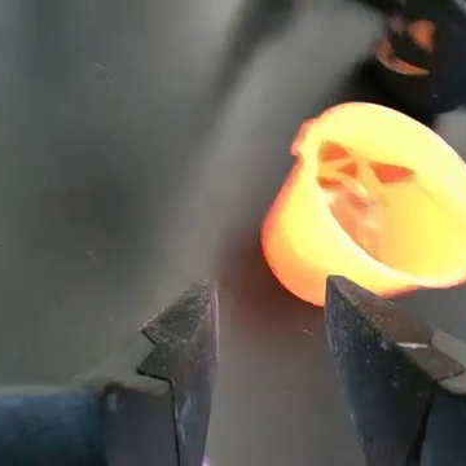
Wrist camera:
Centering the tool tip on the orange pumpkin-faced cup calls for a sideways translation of 12.0 centimetres to the right.
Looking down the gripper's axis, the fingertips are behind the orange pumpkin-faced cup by 25.3 centimetres.
